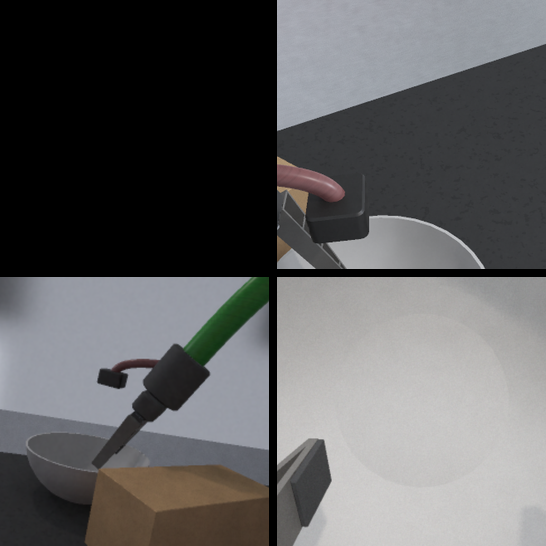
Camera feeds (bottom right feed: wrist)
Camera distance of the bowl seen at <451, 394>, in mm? 170 millimetres
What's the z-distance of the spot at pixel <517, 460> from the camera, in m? 0.163 metres
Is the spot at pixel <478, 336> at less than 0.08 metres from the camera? No
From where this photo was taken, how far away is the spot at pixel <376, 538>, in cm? 16.1 centimetres
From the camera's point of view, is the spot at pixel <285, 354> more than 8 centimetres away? Yes
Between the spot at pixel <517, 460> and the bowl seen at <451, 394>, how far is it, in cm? 4.2 centimetres
